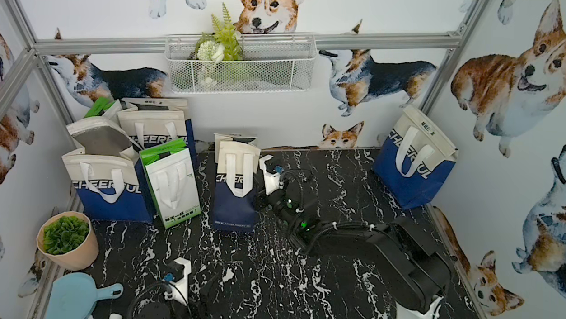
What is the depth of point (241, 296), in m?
0.90
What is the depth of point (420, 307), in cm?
52.1
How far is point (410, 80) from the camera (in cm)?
106.5
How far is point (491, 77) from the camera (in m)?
0.88
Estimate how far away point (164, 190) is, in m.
0.89
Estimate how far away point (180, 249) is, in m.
0.99
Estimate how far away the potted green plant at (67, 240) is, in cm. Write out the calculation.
Actual size ≈ 15.8 cm
Edges: (67, 210), (67, 269)
Apparent size = 269 - 210 = 59 px
Focal length ≈ 340 px
Distance = focal length * actual size / apparent size = 340 * 15.8 / 59 = 91.1 cm
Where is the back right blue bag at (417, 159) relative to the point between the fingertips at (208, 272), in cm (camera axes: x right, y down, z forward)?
59.3, -27.7, 18.5
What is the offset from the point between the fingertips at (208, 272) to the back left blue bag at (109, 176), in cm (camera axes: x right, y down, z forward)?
-26.4, -22.7, 8.8
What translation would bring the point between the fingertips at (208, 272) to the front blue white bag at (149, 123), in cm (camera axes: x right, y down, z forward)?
-18.7, -38.2, 19.7
